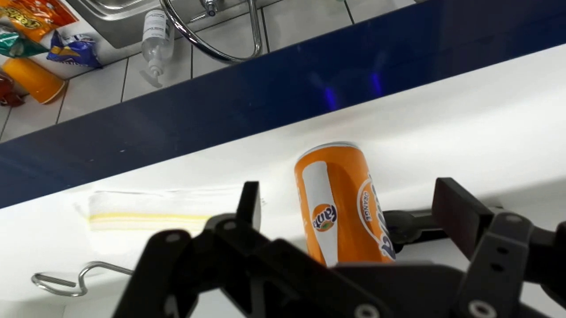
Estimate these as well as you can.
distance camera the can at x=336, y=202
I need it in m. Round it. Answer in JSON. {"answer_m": 0.21}
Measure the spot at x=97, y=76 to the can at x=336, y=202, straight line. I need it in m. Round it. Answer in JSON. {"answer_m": 0.95}
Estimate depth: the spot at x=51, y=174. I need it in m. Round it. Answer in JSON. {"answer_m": 0.25}
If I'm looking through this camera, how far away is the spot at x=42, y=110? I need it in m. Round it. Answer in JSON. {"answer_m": 0.92}
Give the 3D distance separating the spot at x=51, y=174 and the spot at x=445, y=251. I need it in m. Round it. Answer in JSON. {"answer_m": 0.45}
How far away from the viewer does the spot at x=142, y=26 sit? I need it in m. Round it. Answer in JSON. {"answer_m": 0.85}
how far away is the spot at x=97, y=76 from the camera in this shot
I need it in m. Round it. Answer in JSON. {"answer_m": 0.92}
